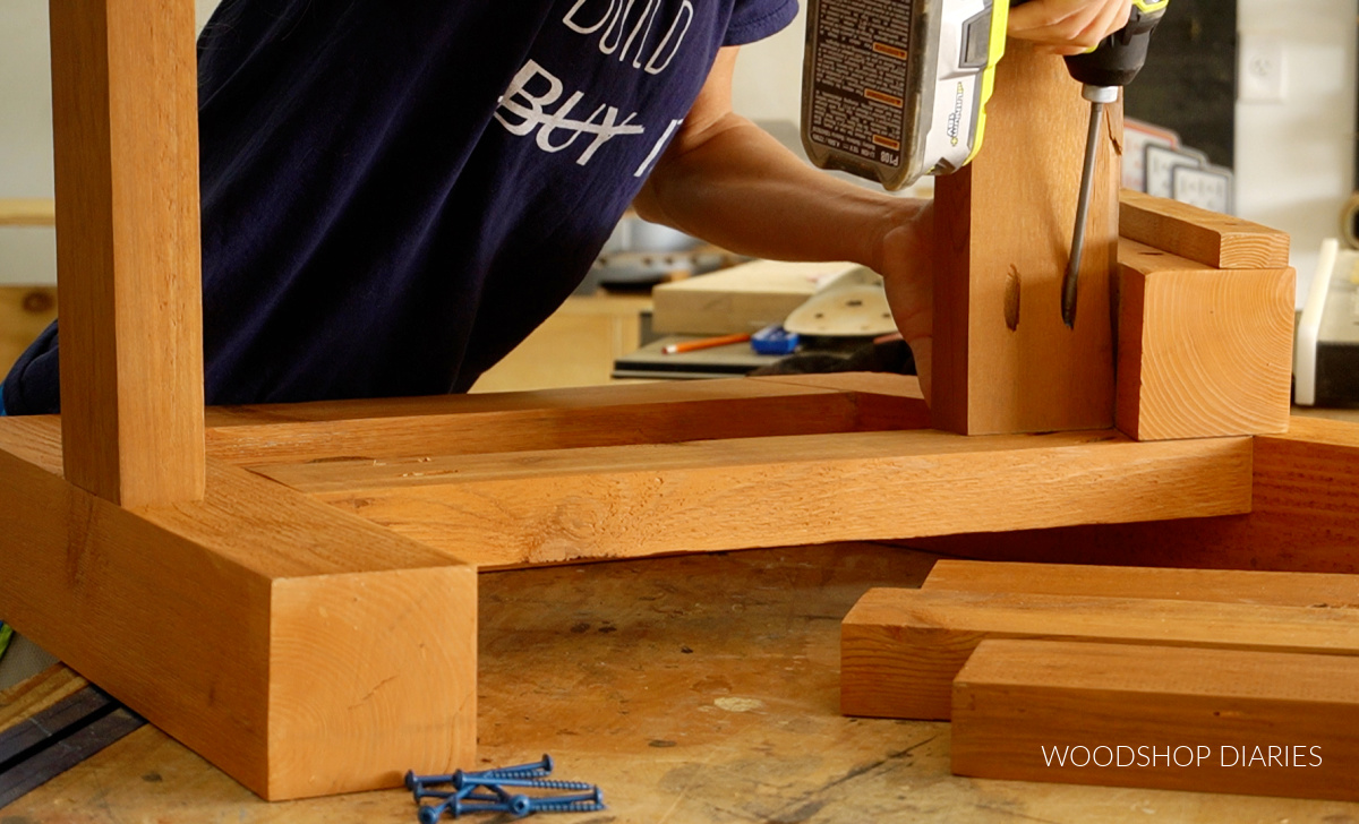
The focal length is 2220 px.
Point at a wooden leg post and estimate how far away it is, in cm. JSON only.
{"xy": [1026, 263], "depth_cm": 116.7}
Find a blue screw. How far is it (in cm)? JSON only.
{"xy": [515, 782], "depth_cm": 87.8}
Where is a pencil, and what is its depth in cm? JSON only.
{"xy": [704, 344], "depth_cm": 211.3}
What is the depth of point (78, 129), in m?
0.94
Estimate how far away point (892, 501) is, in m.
1.08
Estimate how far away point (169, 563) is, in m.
0.92
